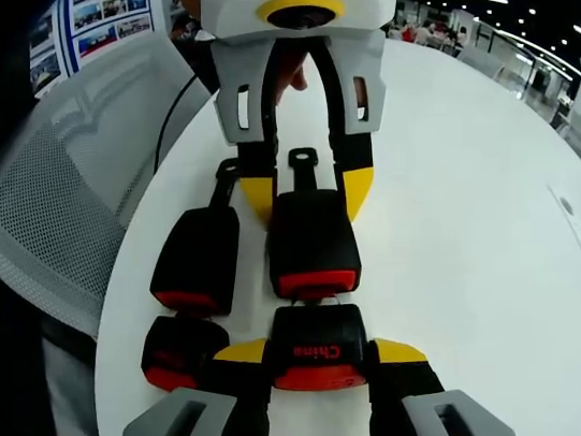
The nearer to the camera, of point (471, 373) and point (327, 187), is point (471, 373).
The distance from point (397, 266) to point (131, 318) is 21.4 centimeters.
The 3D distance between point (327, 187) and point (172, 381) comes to 19.0 centimeters.
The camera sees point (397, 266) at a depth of 14.9 centimeters.
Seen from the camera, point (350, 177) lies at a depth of 14.5 centimeters.
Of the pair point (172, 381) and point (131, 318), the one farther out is point (131, 318).
